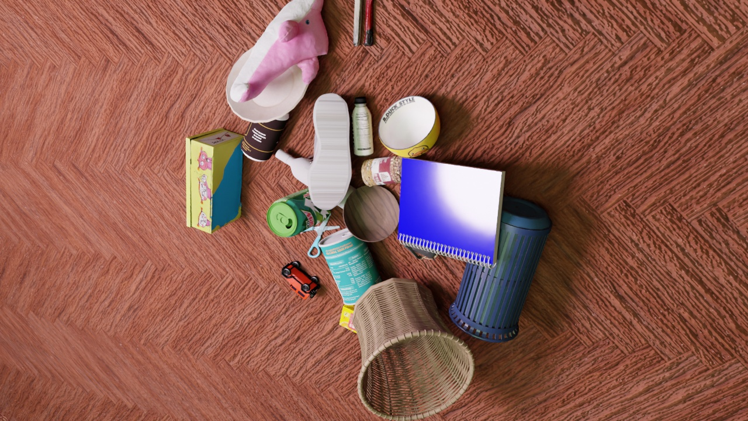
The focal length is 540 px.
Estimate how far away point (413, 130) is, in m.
0.985
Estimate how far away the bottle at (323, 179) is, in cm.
116.7
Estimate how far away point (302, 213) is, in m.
1.112
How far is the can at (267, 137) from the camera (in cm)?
116.8
